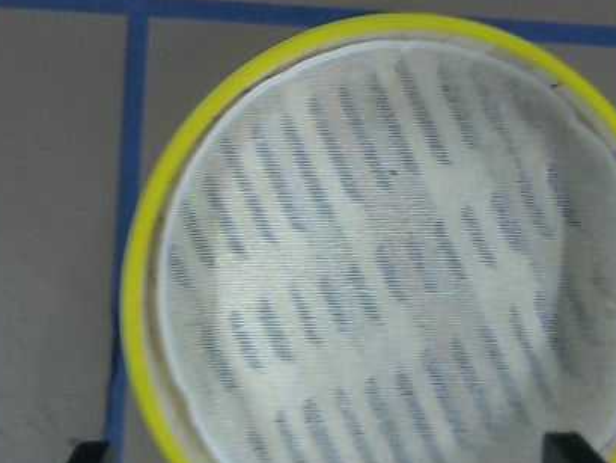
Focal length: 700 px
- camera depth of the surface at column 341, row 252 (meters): 0.325
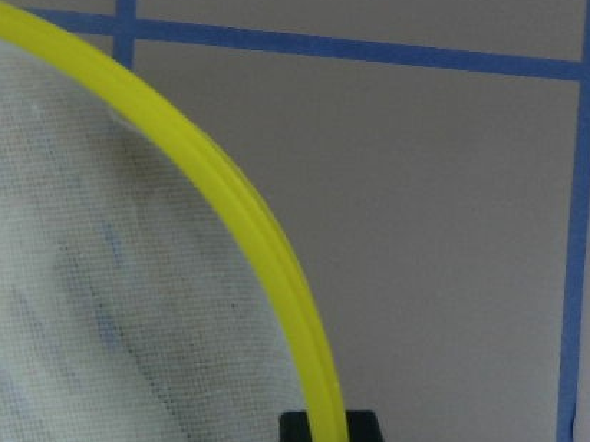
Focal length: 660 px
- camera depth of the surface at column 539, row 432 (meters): 0.344
